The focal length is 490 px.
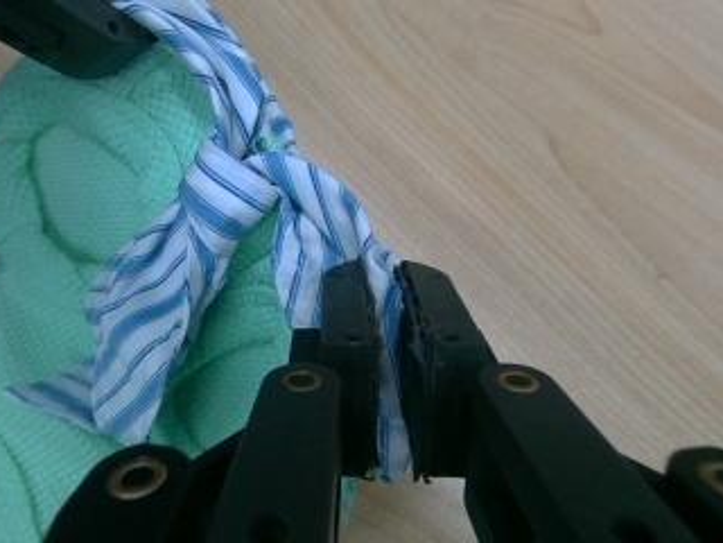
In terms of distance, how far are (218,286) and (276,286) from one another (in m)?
0.012

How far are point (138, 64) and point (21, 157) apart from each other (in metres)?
0.047

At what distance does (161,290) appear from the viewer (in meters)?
0.092

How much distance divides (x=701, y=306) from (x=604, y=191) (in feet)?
0.156

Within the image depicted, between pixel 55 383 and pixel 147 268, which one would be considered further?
pixel 55 383

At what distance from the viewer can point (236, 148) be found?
3.60 inches

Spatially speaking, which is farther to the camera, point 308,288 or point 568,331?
point 568,331

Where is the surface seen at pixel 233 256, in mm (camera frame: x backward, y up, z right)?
(-99, 3, -26)

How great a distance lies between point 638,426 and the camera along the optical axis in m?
0.150

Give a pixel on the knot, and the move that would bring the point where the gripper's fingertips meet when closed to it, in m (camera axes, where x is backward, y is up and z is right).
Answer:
(240, 170), offset (0.026, 0.024, -0.026)

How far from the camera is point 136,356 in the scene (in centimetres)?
9.5

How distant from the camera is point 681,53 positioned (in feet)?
0.612

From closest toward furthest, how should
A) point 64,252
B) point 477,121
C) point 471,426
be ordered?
point 471,426 < point 64,252 < point 477,121

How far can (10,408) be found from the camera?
0.117 meters

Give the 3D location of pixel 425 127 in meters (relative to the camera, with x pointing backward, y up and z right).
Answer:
(-0.176, 0.051, 0.023)

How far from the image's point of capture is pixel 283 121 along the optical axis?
9.8cm

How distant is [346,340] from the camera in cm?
7.4

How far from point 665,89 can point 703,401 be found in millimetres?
110
